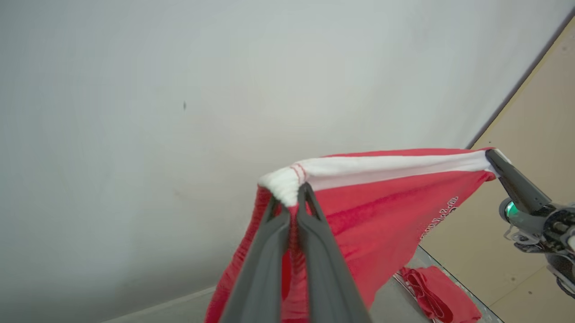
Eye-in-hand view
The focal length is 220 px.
[INFO] more distant of the wall at x=135, y=90 / the spot at pixel x=437, y=38: The spot at pixel x=437, y=38.
[INFO] depth at the spot at pixel x=108, y=27: 21.6 cm.
[INFO] depth order the spot at pixel x=180, y=13 vs the spot at pixel x=236, y=194 - farther: The spot at pixel x=236, y=194.
[INFO] which nearer the spot at pixel x=177, y=101 vs the spot at pixel x=366, y=30: The spot at pixel x=177, y=101.
[INFO] depth to the spot at pixel x=298, y=32: 31.8 cm.
